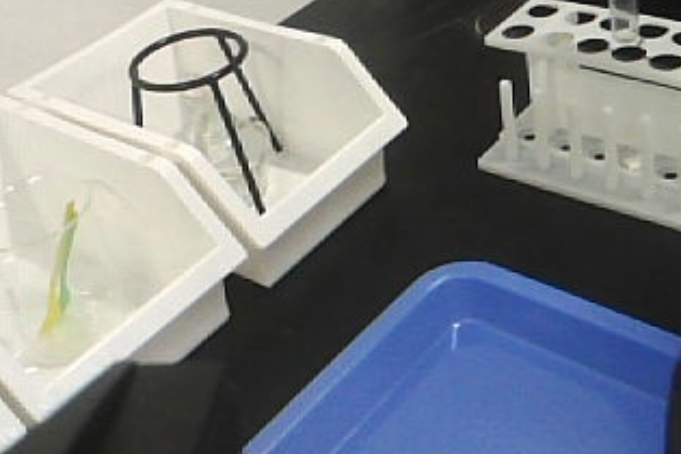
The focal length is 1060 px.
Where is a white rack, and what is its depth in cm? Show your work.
Pixel: (651, 109)
Endpoints: (618, 210), (674, 21)
Apparent span = √((674 − 618)² + (210 − 21)²) = 197 px
True span ≈ 13.4 cm
Distance = focal length × true span ÷ apparent span = 1060 × 13.4 ÷ 197 = 72.1 cm
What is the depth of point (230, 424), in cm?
11.5
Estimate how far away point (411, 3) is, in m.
1.027
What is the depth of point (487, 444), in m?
0.579
